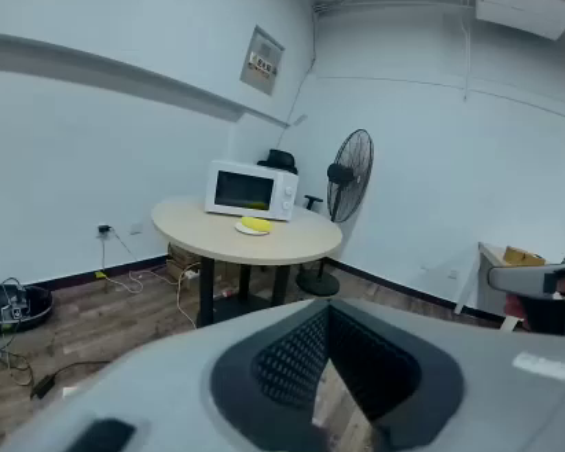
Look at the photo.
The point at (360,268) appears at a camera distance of 213.0 centimeters.
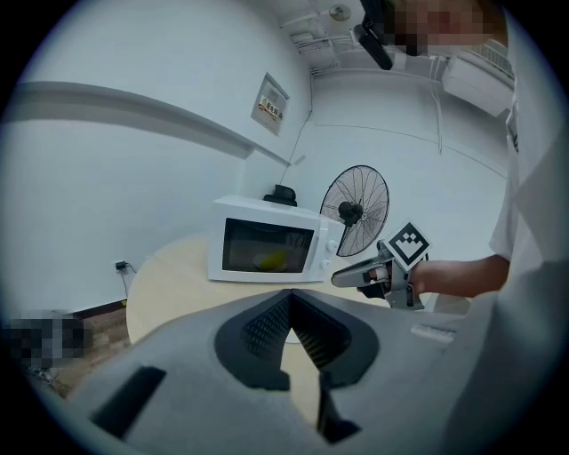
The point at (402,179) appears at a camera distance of 119.8 centimeters.
